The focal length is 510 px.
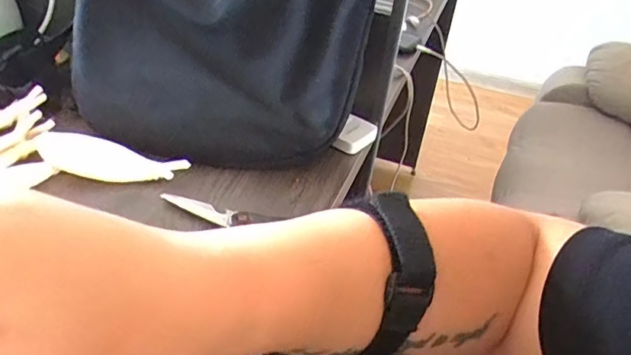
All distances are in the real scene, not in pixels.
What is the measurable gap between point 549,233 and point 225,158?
33.0 cm

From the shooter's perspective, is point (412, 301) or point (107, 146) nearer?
point (412, 301)

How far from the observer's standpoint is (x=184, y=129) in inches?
20.39

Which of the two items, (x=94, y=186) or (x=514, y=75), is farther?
(x=514, y=75)

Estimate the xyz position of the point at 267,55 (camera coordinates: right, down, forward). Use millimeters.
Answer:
(-50, -130, 540)

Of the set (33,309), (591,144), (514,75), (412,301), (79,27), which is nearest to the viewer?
(33,309)

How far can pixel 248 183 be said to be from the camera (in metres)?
0.509

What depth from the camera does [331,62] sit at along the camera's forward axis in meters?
0.517

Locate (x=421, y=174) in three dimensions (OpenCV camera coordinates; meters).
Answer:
(0.424, -0.011, 2.047)

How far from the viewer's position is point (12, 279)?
0.129 m

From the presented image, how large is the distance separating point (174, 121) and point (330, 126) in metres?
0.158

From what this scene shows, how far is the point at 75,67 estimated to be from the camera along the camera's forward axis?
0.545 meters

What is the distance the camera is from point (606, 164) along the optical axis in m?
1.189

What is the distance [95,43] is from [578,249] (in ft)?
1.628

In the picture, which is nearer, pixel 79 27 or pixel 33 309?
pixel 33 309

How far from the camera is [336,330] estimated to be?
0.215 metres

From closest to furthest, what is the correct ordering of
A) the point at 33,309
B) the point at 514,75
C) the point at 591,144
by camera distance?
1. the point at 33,309
2. the point at 591,144
3. the point at 514,75

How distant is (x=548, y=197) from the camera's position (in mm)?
1180

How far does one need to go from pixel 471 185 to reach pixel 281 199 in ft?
5.505

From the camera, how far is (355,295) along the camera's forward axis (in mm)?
215

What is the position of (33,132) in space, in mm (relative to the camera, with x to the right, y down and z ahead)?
(-285, -45, 515)

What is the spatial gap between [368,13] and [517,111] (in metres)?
2.242

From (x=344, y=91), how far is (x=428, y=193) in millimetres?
1618
